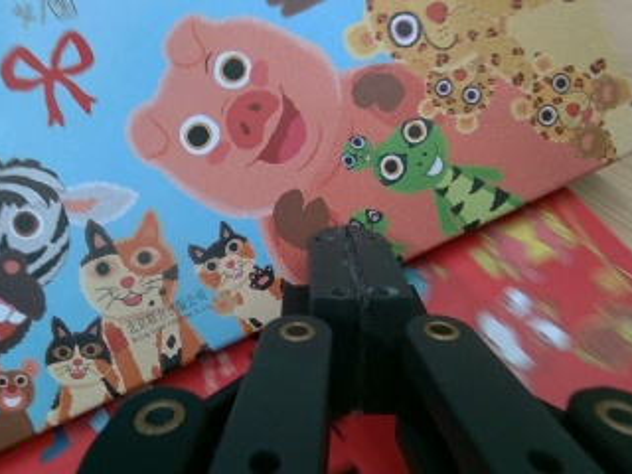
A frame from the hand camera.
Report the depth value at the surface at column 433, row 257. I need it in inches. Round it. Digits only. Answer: 5
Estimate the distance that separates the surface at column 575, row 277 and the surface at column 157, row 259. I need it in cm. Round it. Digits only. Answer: 10
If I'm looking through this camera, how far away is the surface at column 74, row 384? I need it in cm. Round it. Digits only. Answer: 9
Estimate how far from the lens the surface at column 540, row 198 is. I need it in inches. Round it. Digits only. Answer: 5
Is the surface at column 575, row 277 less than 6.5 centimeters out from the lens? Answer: No
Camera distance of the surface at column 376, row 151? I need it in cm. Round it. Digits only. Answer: 10
